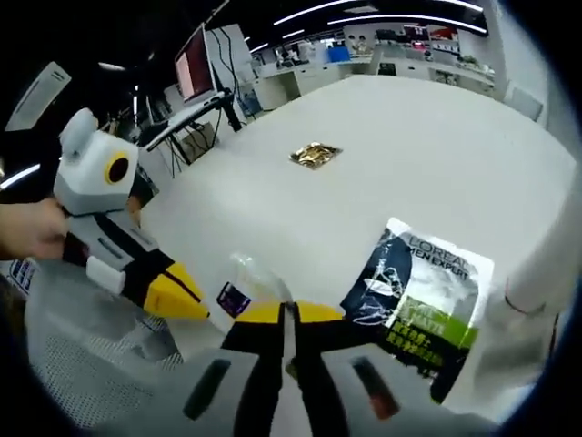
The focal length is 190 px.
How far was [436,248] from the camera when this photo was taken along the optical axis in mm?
128

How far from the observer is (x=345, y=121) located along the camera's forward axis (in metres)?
0.35

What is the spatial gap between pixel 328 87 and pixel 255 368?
0.86 m

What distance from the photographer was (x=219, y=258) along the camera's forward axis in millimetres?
201

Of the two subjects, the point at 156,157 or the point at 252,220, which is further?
the point at 156,157

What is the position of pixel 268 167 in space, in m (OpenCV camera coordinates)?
(-0.034, -0.079, 0.302)

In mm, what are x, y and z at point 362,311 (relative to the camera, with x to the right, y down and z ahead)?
(52, 68, 118)

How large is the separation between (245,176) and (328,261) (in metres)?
0.21

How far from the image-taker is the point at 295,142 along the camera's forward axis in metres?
0.34

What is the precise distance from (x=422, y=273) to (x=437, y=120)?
357mm

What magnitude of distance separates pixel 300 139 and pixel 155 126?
0.40m

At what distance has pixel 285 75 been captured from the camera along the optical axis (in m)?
2.85

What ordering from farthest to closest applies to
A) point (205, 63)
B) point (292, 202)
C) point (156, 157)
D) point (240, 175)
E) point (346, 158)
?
1. point (156, 157)
2. point (205, 63)
3. point (240, 175)
4. point (346, 158)
5. point (292, 202)

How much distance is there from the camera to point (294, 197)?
0.23 meters

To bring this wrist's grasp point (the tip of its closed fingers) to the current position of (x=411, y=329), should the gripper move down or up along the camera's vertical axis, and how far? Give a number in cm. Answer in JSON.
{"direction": "down", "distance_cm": 2.1}

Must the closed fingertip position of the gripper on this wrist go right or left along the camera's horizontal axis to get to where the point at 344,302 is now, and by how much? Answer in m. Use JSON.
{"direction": "right", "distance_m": 0.030}

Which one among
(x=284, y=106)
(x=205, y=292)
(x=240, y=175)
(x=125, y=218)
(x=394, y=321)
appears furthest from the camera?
(x=284, y=106)

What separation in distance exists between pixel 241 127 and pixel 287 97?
10.677 ft

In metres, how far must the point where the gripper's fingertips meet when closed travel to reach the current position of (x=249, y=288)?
0.04

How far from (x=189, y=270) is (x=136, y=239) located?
0.09 meters

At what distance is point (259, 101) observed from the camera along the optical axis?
3212 mm

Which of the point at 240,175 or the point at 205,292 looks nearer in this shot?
the point at 205,292

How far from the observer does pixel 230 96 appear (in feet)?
1.62

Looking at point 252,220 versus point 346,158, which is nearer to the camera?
point 252,220

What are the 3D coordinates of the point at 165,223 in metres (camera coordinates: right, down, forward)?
(-0.225, 0.012, 0.296)

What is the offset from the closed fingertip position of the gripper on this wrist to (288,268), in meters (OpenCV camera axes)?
(-0.012, -0.010, 0.039)

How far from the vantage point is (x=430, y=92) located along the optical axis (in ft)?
1.34
